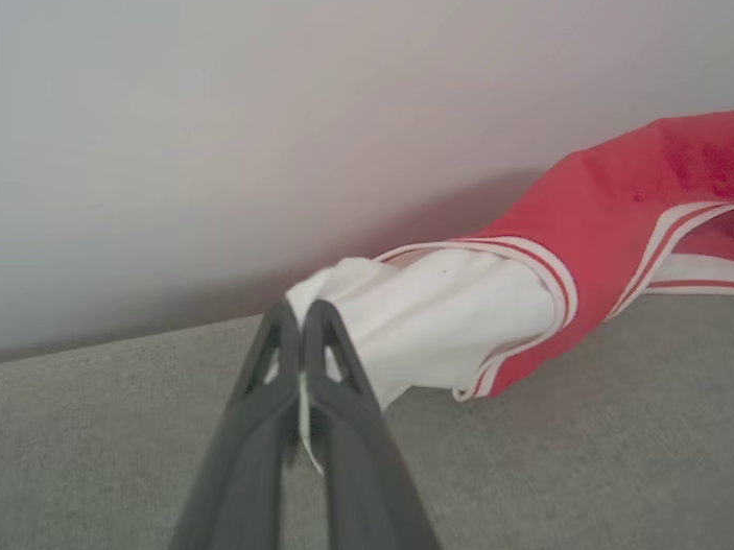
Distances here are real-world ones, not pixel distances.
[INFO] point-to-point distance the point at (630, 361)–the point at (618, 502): 7cm.
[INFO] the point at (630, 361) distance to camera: 26cm.
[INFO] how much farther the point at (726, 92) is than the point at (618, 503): 13cm.
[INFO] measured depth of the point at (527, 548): 21cm.
